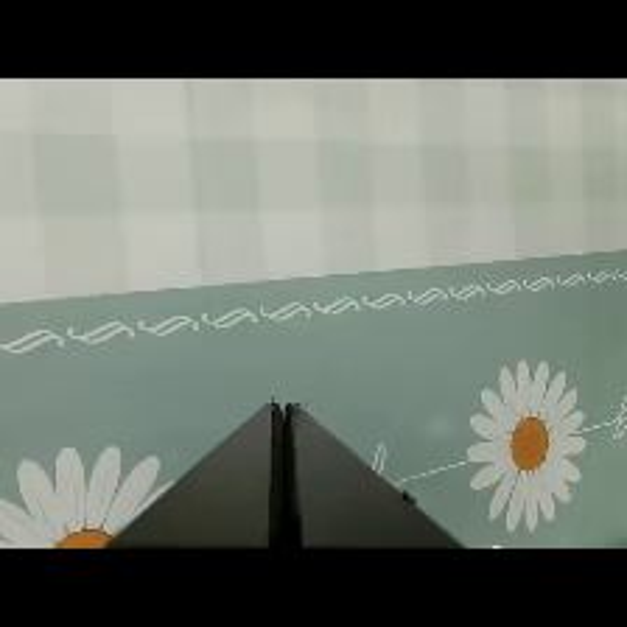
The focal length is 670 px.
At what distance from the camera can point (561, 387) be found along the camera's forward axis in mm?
497

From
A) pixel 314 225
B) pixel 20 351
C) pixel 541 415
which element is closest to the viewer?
pixel 20 351

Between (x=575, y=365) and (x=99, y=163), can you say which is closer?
(x=99, y=163)

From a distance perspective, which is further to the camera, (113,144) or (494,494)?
(494,494)

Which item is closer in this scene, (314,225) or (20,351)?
(20,351)

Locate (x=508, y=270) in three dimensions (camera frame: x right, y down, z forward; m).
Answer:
(0.151, -0.038, 0.471)

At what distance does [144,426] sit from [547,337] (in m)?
0.304

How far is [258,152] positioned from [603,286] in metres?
0.307

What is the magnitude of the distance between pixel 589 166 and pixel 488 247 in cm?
12.6

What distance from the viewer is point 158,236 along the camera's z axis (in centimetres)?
34.4

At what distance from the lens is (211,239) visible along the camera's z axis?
35.9cm

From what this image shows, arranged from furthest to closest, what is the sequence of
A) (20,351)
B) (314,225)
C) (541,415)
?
(541,415)
(314,225)
(20,351)

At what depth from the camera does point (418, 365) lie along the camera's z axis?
430 mm

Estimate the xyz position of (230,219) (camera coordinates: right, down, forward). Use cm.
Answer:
(-3.3, -5.7, 36.5)

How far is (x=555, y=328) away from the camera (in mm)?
495

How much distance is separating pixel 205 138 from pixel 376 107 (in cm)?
11.7

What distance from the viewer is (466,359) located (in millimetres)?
451

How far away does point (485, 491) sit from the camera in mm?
460

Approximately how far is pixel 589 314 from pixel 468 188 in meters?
0.150

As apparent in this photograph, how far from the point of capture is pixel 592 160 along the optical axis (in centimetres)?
51.5

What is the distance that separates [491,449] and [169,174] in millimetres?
283

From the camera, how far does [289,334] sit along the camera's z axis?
0.383 m

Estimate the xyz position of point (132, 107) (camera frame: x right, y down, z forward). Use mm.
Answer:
(-80, -109, 338)
